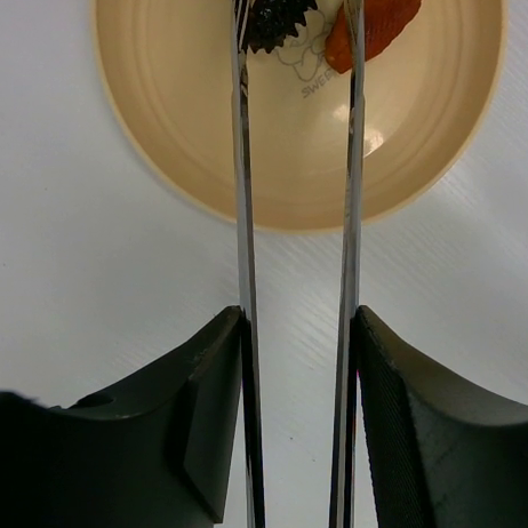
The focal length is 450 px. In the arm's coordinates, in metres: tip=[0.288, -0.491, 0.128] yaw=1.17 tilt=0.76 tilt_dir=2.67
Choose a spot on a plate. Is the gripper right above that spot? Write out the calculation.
Plate: pixel (162, 36)
Spot straight below the gripper: (286, 273)
Offset right in the picture ≈ -0.064 m
Offset up in the picture ≈ 0.126 m
Picture right, in the arm's axes = (cos(yaw), sin(yaw)) = (cos(1.17), sin(1.17)) = (0.390, 0.921)
Picture up, in the arm's axes = (-sin(yaw), cos(yaw)) = (-0.921, 0.390)
Move = offset right · picture right + offset up · picture up = -0.064 · (0.390, 0.921) + 0.126 · (-0.921, 0.390) = (-0.141, -0.010) m
Goal = tip + move = (0.288, -0.491) + (-0.141, -0.010) = (0.147, -0.501) m
Distance to move = √((-0.141)² + (-0.010)²) = 0.141 m
Lined up (within 0.02 m)? 0.141 ≥ 0.02, so no
